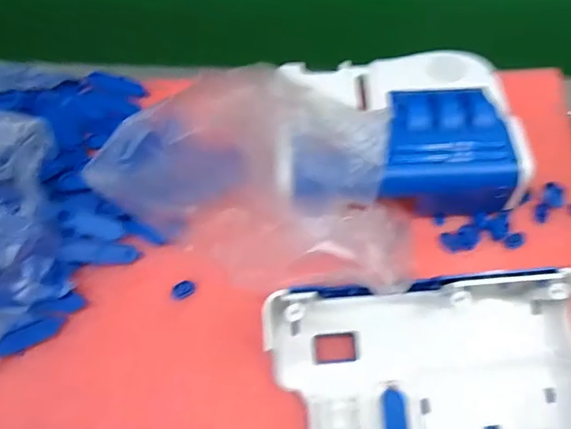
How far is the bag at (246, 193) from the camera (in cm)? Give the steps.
Endpoints: (98, 151), (411, 279)
True size ≈ 22.5 cm
Size in pixels = √((411 − 98)² + (279 − 151)²) = 338 px
Focal length ≈ 490 px
Distance from the camera = focal length × true size ÷ size in pixels = 490 × 22.5 ÷ 338 = 32.6 cm
